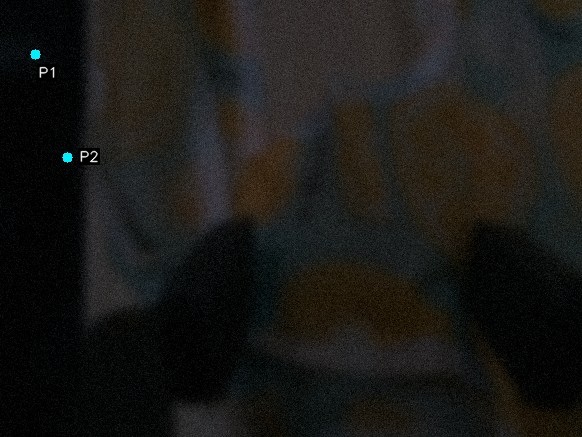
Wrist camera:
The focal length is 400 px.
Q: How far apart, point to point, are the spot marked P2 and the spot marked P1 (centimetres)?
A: 5.3 cm
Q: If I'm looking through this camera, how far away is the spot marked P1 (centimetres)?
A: 19.8 cm
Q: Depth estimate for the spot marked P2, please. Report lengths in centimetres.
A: 19.1 cm
